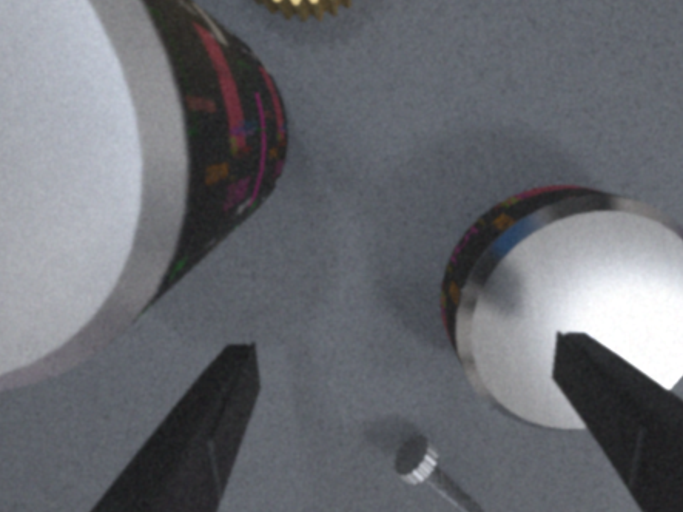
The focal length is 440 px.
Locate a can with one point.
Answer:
(571,284)

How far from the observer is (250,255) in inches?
6.81

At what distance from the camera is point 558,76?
153mm

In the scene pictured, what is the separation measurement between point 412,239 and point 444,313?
1.20 inches

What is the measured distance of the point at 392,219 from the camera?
0.552 feet

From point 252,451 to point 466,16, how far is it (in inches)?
7.58

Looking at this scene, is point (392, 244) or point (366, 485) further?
point (366, 485)

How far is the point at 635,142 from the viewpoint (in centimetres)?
15.9

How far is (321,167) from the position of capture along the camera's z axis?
163 mm

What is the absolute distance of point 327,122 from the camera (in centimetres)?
15.9

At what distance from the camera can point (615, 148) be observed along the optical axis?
0.523ft

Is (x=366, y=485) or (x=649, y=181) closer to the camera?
(x=649, y=181)

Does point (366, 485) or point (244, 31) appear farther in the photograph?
point (366, 485)

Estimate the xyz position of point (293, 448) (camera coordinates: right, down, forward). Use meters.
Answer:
(-0.021, 0.085, 0.198)

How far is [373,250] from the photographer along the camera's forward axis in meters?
0.172

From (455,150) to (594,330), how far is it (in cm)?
7.7

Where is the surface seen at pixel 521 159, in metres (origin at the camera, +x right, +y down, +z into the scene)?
(0.067, -0.036, 0.161)

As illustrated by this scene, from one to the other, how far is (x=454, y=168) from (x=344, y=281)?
0.196ft

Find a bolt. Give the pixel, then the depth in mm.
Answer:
[421, 466], 178 mm
